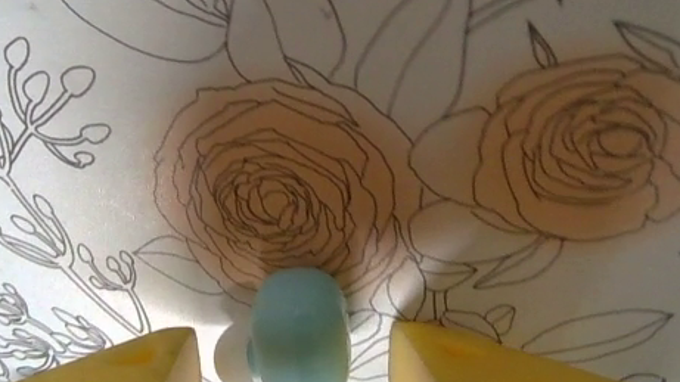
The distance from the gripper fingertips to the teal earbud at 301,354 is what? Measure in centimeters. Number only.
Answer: 1.1
